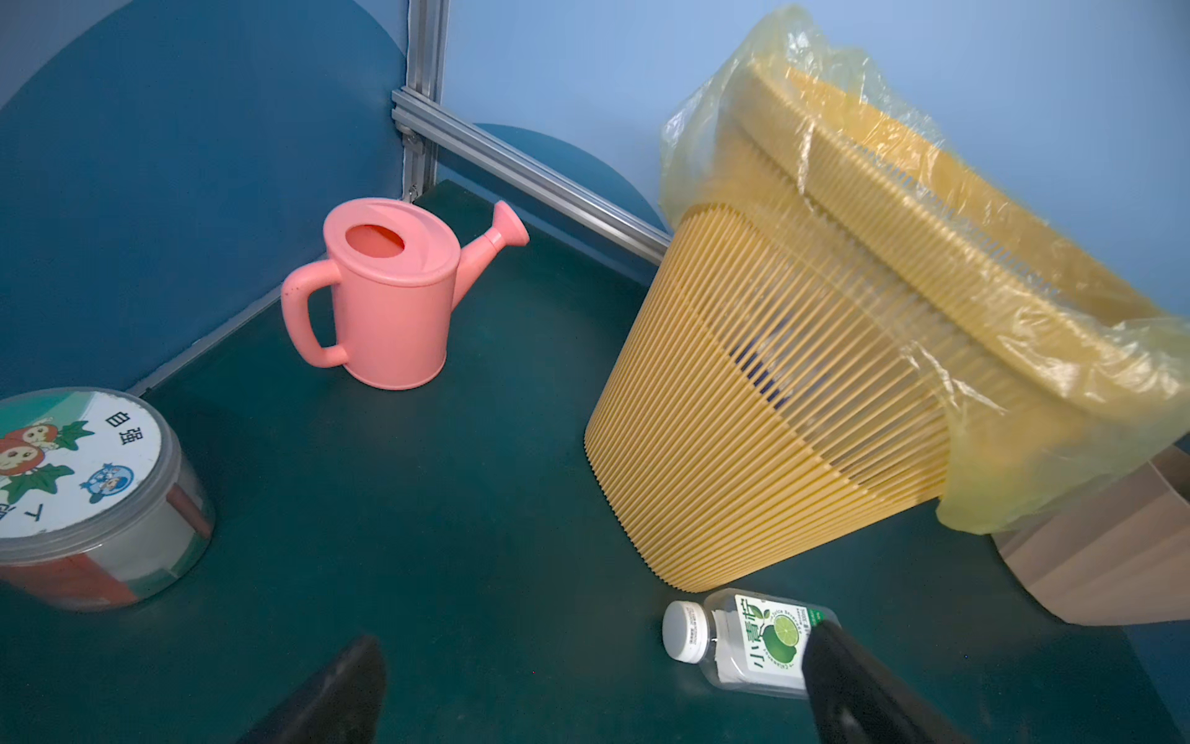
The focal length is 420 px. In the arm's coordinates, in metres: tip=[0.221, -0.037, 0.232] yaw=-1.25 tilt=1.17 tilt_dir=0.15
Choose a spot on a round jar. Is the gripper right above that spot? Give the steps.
Round jar: pixel (105, 504)
Where the gripper would land: (445, 727)
Offset right in the picture: about -0.175 m
Offset up in the picture: about 0.072 m
Picture right, in the arm's axes = (cos(yaw), sin(yaw)) = (cos(-1.25), sin(-1.25)) = (0.315, -0.949)
Picture up, in the arm's axes = (-sin(yaw), cos(yaw)) = (0.949, 0.315)
Move = offset right * picture right + offset up * picture up = -0.175 * (0.315, -0.949) + 0.072 * (0.949, 0.315) = (0.013, 0.189) m
Target = tip + move = (0.221, -0.037) + (0.013, 0.189) = (0.234, 0.152) m
Length of the move = sqrt(0.013^2 + 0.189^2) = 0.189 m
Lined up (within 0.02 m)? 0.189 >= 0.02, so no
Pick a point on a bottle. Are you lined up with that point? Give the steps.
Bottle: pixel (741, 633)
Where the gripper would land: (445, 727)
Offset right in the picture: about 0.203 m
Offset up in the picture: about 0.053 m
Picture right, in the arm's axes = (cos(yaw), sin(yaw)) = (cos(-1.25), sin(-1.25)) = (0.315, -0.949)
Picture up, in the arm's axes = (-sin(yaw), cos(yaw)) = (0.949, 0.315)
Move = offset right * picture right + offset up * picture up = 0.203 * (0.315, -0.949) + 0.053 * (0.949, 0.315) = (0.114, -0.176) m
Target = tip + move = (0.221, -0.037) + (0.114, -0.176) = (0.335, -0.213) m
Length of the move = sqrt(0.114^2 + (-0.176)^2) = 0.210 m
Lined up (within 0.02 m)? 0.210 >= 0.02, so no
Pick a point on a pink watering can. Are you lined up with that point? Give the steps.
Pink watering can: pixel (398, 270)
Where the gripper would land: (445, 727)
Offset right in the picture: about -0.093 m
Offset up in the picture: about 0.242 m
Picture right, in the arm's axes = (cos(yaw), sin(yaw)) = (cos(-1.25), sin(-1.25)) = (0.315, -0.949)
Picture up, in the arm's axes = (-sin(yaw), cos(yaw)) = (0.949, 0.315)
Move = offset right * picture right + offset up * picture up = -0.093 * (0.315, -0.949) + 0.242 * (0.949, 0.315) = (0.200, 0.164) m
Target = tip + move = (0.221, -0.037) + (0.200, 0.164) = (0.421, 0.127) m
Length of the move = sqrt(0.200^2 + 0.164^2) = 0.259 m
Lined up (within 0.02 m)? 0.259 >= 0.02, so no
